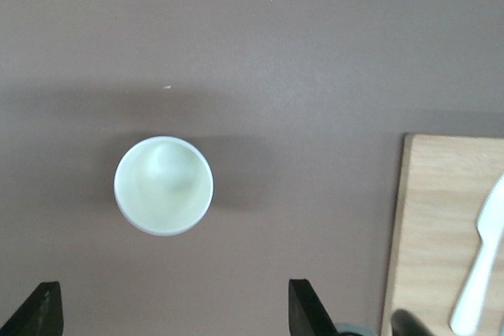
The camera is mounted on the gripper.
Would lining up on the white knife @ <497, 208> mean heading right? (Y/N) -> Y
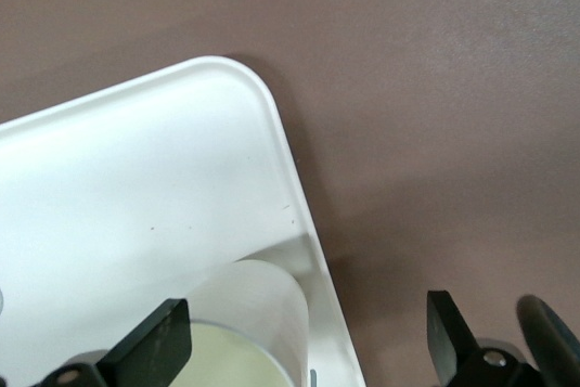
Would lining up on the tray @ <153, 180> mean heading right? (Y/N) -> N
